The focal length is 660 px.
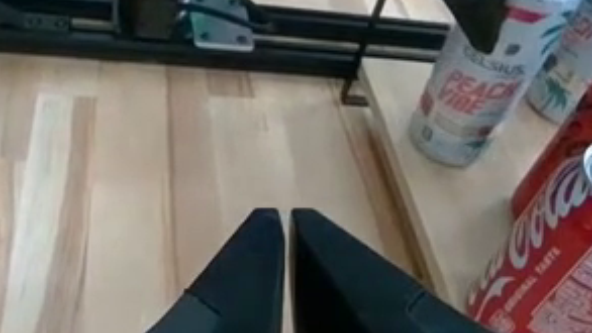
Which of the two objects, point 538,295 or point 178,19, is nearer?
point 538,295

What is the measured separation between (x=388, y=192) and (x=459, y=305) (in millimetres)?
128

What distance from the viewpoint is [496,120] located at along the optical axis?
1.451 feet

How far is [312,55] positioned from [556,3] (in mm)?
229

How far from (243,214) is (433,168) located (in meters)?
0.13

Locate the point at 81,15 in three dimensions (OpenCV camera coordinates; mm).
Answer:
(-179, -127, 529)

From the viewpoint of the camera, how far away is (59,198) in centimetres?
41.7

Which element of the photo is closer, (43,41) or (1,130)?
(1,130)

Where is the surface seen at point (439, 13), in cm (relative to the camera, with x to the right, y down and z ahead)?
(14.8, -16.1, 69.4)

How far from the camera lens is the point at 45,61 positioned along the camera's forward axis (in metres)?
0.50

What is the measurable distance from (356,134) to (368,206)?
0.07 meters

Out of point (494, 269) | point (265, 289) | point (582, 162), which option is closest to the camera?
point (265, 289)

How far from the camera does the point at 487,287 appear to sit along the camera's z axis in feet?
1.18

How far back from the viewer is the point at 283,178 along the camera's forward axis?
48.1 centimetres

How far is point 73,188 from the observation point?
42.6cm

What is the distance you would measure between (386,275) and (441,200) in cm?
37.0

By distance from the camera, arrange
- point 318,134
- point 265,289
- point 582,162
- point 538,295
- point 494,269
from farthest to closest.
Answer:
point 318,134
point 494,269
point 538,295
point 582,162
point 265,289

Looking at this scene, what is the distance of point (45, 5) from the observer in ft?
1.72

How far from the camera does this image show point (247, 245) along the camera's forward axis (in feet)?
0.30

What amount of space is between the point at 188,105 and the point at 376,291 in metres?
0.45

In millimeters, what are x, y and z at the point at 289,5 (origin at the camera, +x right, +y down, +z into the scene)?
(-7, -159, 637)

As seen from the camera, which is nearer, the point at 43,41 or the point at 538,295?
the point at 538,295

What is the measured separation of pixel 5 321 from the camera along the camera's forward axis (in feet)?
1.16
